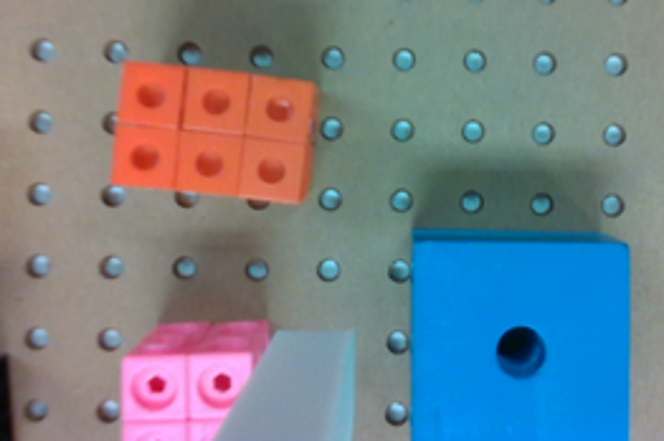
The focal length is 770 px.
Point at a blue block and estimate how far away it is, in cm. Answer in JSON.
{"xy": [520, 313], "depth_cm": 24.8}
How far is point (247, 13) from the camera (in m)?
0.276
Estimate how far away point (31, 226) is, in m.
0.274
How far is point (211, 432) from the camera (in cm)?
23.8
